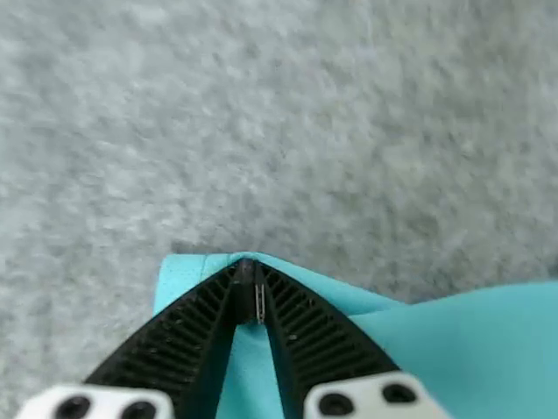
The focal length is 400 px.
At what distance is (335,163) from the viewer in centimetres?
12.4

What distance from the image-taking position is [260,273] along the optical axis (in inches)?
4.79

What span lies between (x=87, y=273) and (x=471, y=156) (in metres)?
0.125

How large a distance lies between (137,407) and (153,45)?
9.9 cm

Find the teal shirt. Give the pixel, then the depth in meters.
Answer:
[454,342], 0.121 meters

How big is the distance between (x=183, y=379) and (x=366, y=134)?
0.086m

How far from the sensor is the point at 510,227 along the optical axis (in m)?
0.127

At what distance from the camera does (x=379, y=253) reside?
0.417ft

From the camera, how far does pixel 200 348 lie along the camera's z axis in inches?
3.58

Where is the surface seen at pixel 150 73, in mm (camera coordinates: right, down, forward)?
(-39, -42, 121)

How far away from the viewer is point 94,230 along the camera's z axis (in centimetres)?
12.4

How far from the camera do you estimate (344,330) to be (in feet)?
0.314

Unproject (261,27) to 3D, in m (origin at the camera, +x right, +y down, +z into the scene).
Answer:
(-0.005, -0.055, 0.121)

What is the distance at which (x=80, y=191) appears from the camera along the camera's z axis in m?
0.123

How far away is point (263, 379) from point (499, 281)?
80 millimetres
